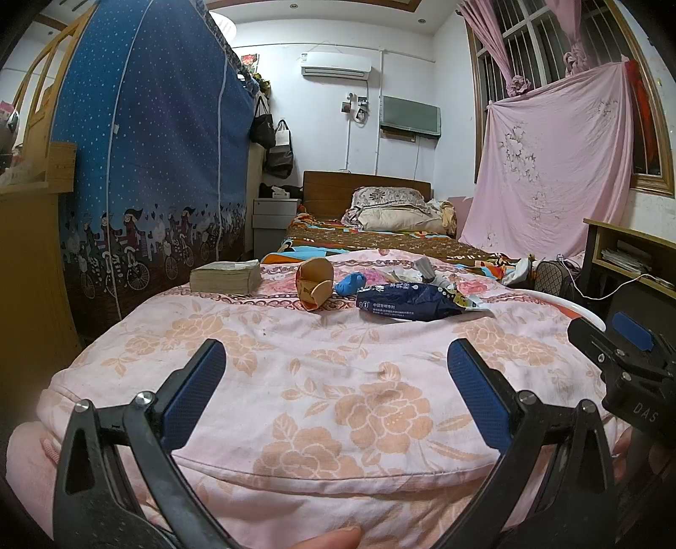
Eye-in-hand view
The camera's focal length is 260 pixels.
estimated depth of the pink floral quilt at [338, 379] - 170mm
dark blue snack bag visible - yes
the point at [517, 142] camera distance - 1316mm
measured depth of the point at [240, 393] - 147mm
blue fabric wardrobe position in the image - [147, 169]
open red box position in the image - open red box not visible
